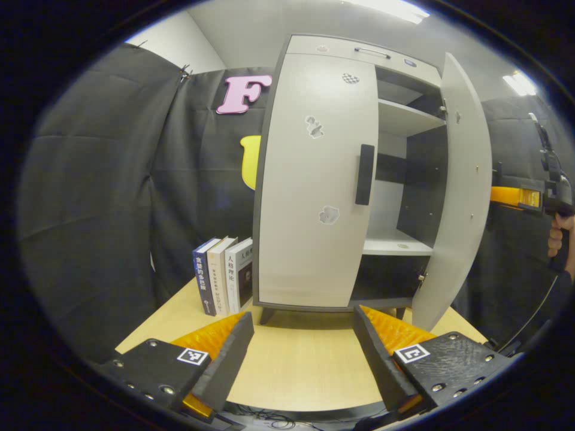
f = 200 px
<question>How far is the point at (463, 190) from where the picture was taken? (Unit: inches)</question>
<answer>Close to 13.8 inches.</answer>
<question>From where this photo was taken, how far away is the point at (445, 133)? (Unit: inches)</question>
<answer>15.7 inches from the camera.</answer>
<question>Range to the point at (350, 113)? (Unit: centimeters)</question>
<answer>40.0 centimeters or so.</answer>
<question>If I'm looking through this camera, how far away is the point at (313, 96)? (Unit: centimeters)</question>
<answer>39.5 centimeters or so.</answer>
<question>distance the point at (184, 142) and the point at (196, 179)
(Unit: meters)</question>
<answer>0.272 meters</answer>
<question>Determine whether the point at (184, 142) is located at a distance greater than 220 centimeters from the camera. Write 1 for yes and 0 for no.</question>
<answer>0</answer>
